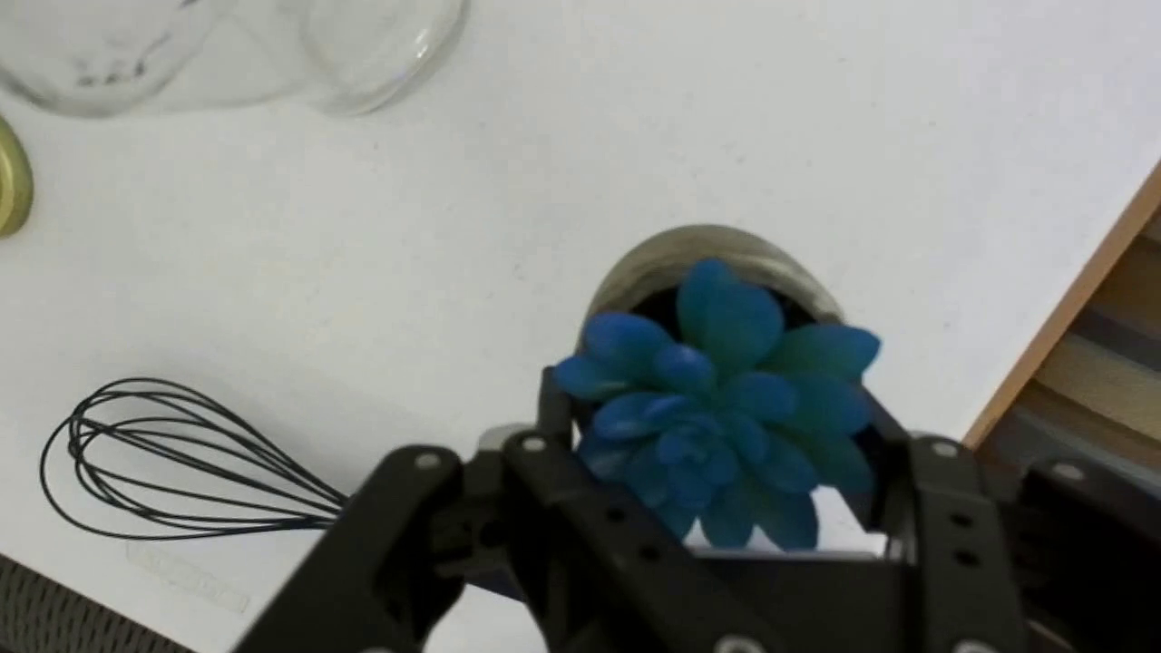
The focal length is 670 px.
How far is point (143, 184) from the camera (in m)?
0.285
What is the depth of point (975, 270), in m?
0.232
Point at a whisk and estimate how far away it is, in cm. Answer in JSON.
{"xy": [195, 472], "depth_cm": 33.2}
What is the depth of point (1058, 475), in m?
0.113
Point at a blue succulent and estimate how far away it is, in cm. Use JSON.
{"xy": [736, 406], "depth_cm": 12.5}
